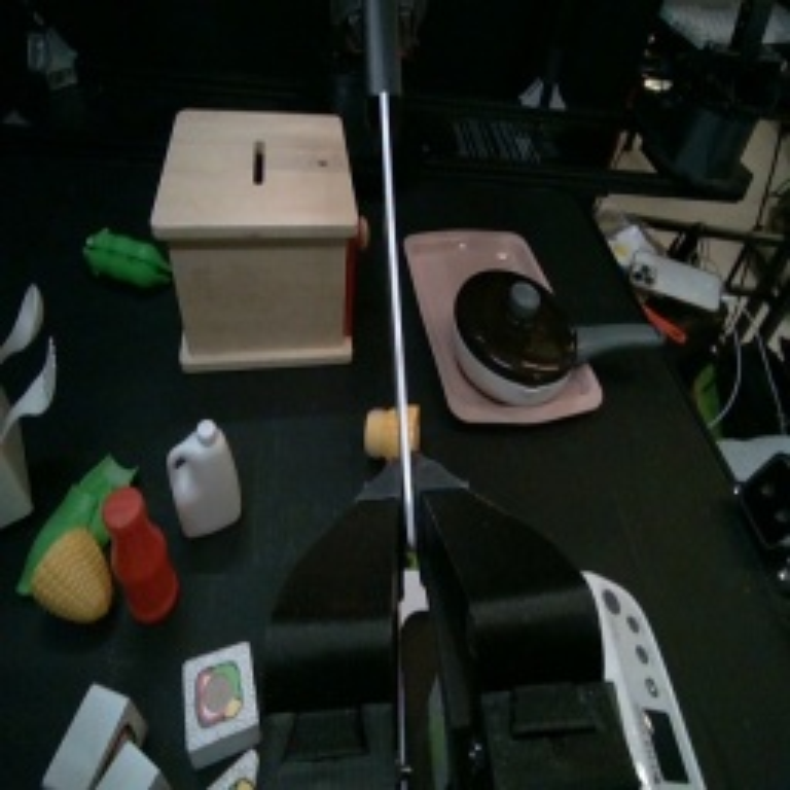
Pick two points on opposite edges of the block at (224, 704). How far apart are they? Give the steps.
Real size ≈ 3.0 cm
Opposite edges: (187, 707), (255, 703)
Apparent size = √((255 - 187)² + (707 - 703)²) = 68 px
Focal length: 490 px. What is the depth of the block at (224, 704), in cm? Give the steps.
Depth = focal length × real size / apparent size = 490 × 3.0 / 68 = 21.6 cm
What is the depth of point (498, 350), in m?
0.330
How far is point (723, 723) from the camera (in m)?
0.245
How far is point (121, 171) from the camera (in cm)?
46.3
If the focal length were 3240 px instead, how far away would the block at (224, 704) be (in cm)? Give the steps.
Depth = focal length × real size / apparent size = 3240 × 3.0 / 68 = 142.9 cm
